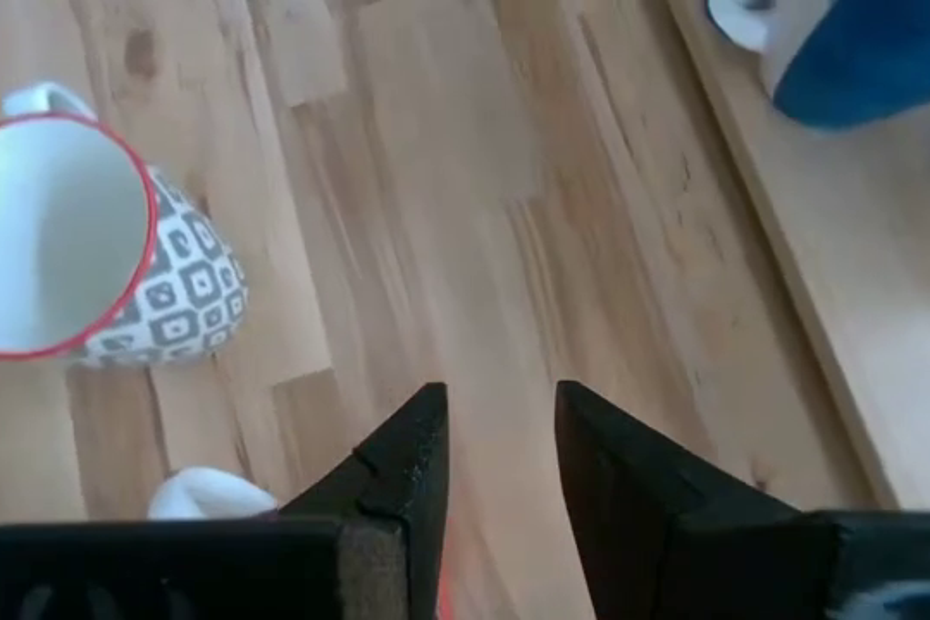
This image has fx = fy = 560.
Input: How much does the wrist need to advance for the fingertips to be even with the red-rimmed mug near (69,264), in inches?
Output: 3.5 inches
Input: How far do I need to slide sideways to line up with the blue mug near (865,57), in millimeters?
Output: Right 128 millimeters
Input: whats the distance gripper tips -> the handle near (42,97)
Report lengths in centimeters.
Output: 21.1 centimeters
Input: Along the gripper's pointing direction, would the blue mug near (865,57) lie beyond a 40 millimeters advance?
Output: Yes
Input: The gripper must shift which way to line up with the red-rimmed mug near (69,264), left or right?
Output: Left
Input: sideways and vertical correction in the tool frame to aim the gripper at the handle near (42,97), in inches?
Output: Left 6.4 inches, up 2.3 inches
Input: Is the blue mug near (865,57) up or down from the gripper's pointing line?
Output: Up
